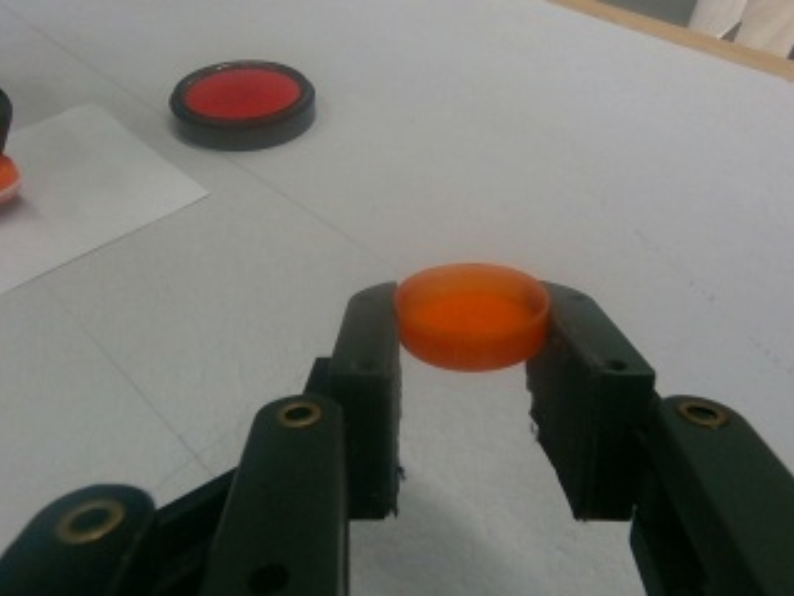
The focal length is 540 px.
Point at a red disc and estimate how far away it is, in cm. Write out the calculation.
Location: (241, 93)
Opposite edges: (187, 93), (301, 93)
Span in pixels = 301 - 187 = 114 px
True span ≈ 5.6 cm
Distance = focal length * true span / span in pixels = 540 * 5.6 / 114 = 26.5 cm
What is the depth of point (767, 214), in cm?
23.5
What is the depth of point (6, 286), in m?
0.18
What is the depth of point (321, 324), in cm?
18.1
